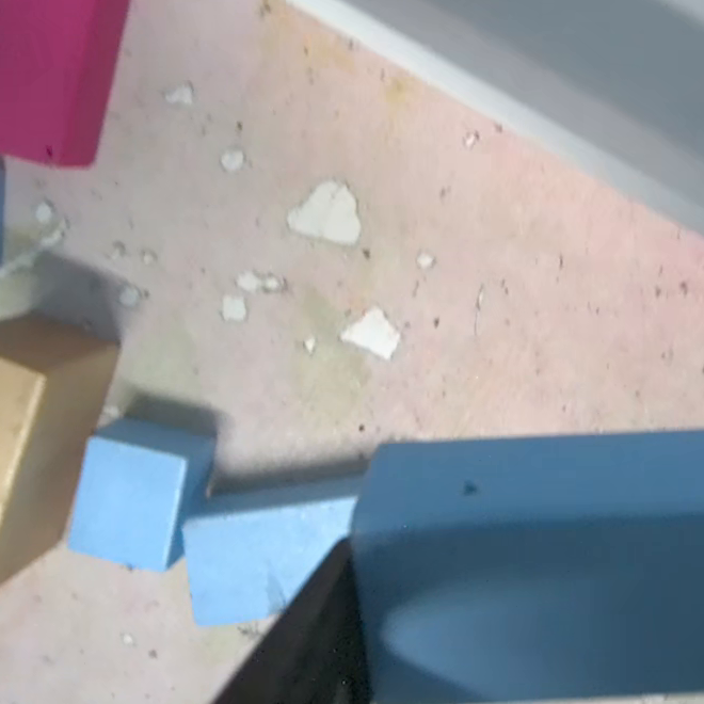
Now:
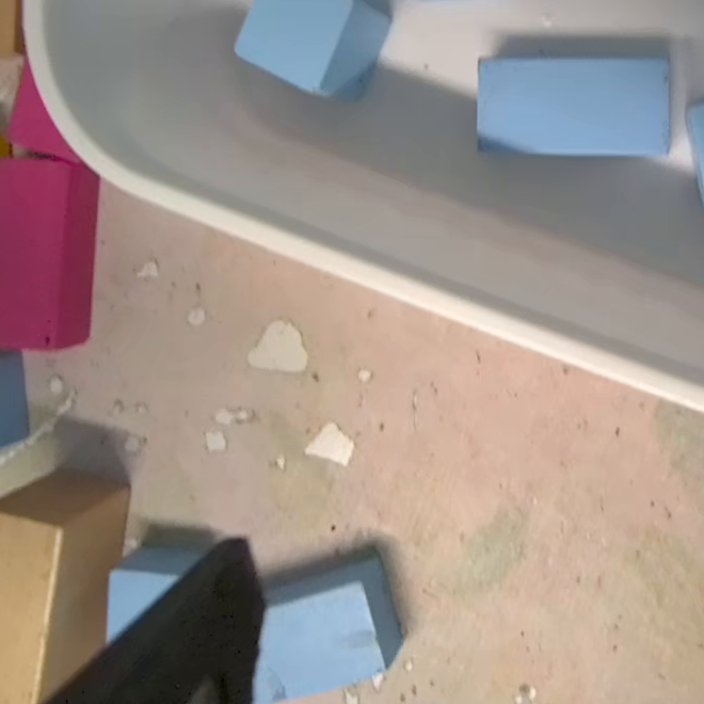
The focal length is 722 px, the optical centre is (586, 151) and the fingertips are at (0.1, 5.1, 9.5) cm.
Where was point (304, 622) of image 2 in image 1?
[318, 528]
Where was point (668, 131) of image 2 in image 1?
out of view
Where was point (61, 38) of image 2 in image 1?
out of view
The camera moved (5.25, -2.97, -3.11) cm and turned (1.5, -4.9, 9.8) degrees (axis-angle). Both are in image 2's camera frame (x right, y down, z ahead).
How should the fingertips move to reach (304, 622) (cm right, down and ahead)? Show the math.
Same point in image 1: (318, 528)
Lens distortion: small
With the camera's turn undone = (318, 528) rotated by (-1.5, 4.9, -9.8) degrees = (451, 578)
Disparity in x = 451 - 304 = 147 px
Pixels from centre = 451 - 586 = -135 px
Depth = (focal length · move right - pixels from centre · move ahead) / disparity = (722 · 5.25 - (-135) · (-3.11)) / 147 = (3790.5 - 419.85) / 147 = 3370.65 / 147 = 22.9 cm
Right of the camera ≈ -9.0 cm
Down from the camera ≈ 14.0 cm
From the fingertips = (right, down, depth) - fingertips = (-9.0, 14.0, 22.9) - (0.1, 5.1, 9.5) = (-9.1, 8.9, 13.4) cm
Would the fingertips close on that exact spot? no
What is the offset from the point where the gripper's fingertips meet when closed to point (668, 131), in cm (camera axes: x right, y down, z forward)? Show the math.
Same point in image 1: out of view, so can't triangulate
Depth by eye ≈ 22.2 cm
Right of the camera = (x - centre x) · depth / focal length = (668 - 586) · 22.2 / 722 = 2.5 cm
Down from the camera = (y - centre y) · depth / focal length = (131 - 151) · 22.2 / 722 = -0.6 cm
From the fingertips = (right, down, depth) - fingertips = (2.5, -0.6, 22.2) - (0.1, 5.1, 9.5) = (2.4, -5.7, 12.7) cm
Would the fingertips close on that exact spot? no
